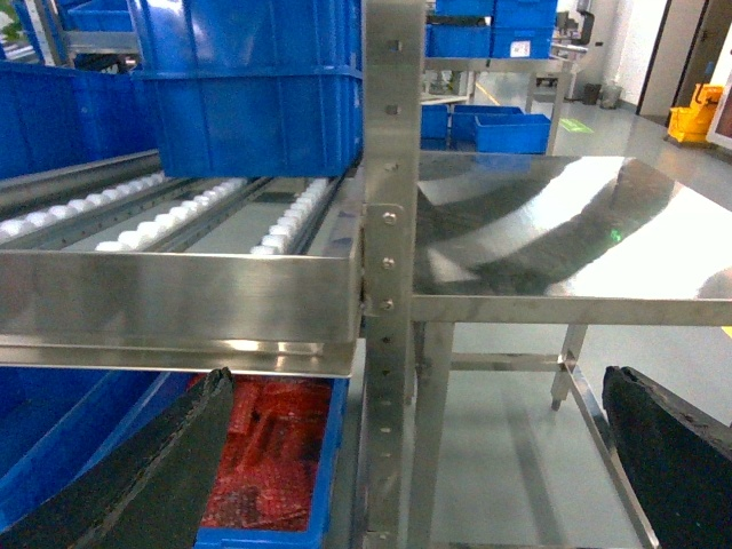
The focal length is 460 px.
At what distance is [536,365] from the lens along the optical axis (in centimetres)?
136.7

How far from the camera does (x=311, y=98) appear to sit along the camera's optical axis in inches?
28.49

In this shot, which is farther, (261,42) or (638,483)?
(261,42)

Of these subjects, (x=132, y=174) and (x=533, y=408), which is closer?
(x=132, y=174)

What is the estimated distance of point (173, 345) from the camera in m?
0.35

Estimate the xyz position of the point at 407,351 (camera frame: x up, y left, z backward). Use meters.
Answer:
(-0.076, -0.039, -0.533)

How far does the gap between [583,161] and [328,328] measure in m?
0.89

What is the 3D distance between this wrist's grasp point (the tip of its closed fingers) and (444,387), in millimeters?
538

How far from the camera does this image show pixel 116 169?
0.80 m

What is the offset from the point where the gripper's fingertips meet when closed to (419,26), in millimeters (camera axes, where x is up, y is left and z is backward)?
(223, -26, -252)

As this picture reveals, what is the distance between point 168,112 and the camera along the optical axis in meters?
0.75

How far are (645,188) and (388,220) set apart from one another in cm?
67.1

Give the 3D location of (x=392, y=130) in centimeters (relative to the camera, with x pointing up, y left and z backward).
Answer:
(13.4, -1.6, -39.6)

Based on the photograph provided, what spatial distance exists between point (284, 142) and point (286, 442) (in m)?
0.54

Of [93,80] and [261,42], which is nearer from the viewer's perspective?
[261,42]

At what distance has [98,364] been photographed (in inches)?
14.42

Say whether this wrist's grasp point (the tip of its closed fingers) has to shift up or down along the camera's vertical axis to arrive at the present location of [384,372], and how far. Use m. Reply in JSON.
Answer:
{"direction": "down", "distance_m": 0.080}

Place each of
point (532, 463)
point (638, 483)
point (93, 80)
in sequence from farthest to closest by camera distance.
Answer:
point (532, 463) → point (93, 80) → point (638, 483)

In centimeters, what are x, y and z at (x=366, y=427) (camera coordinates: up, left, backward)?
(-18.0, 1.0, -58.7)

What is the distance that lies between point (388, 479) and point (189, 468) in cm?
63.3

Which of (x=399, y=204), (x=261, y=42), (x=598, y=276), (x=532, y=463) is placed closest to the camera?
(x=399, y=204)

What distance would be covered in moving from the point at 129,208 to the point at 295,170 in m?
0.26

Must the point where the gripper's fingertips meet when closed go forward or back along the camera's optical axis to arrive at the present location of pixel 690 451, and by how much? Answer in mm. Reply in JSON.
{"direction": "back", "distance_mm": 25}

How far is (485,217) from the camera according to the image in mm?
739

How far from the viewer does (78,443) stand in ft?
2.55

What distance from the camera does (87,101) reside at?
0.82m

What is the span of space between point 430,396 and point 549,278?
222 millimetres
